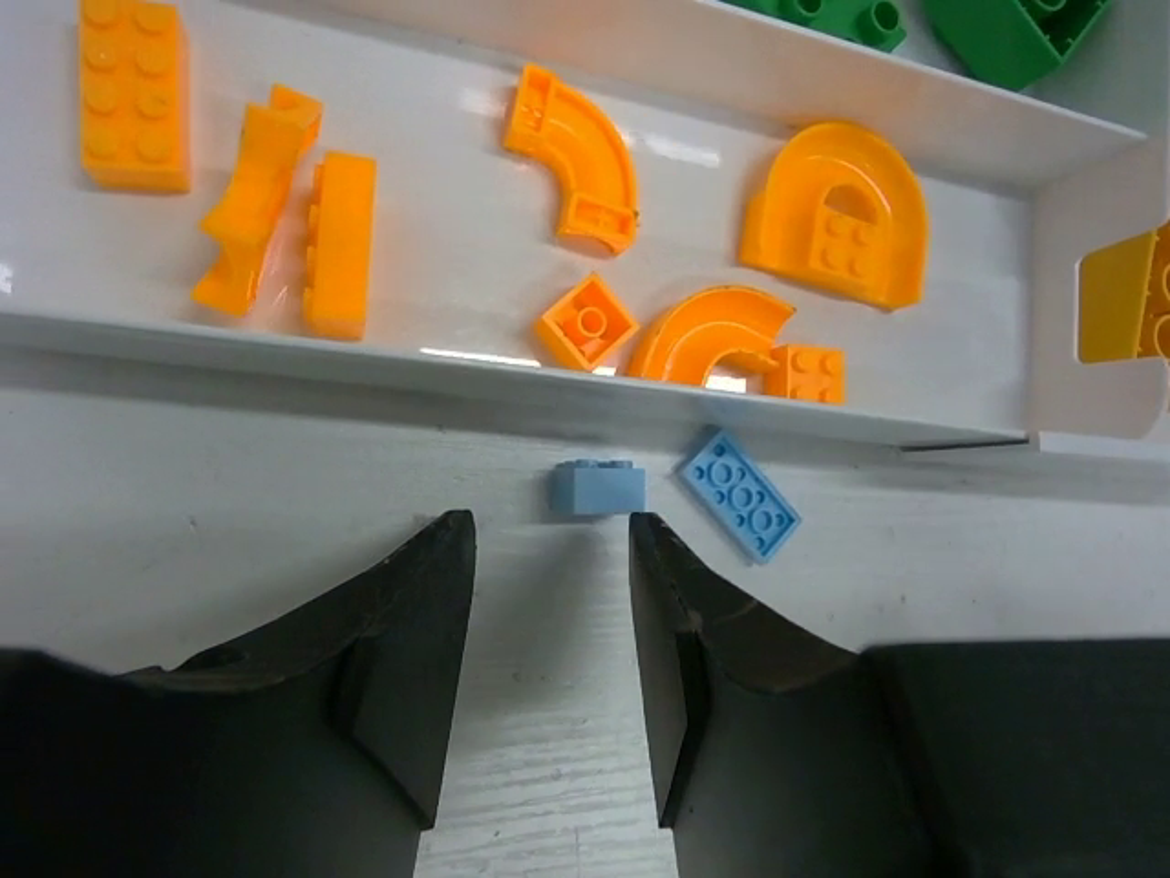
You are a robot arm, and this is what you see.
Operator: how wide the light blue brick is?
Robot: 0.012 m
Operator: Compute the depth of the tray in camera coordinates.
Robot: 0.120 m
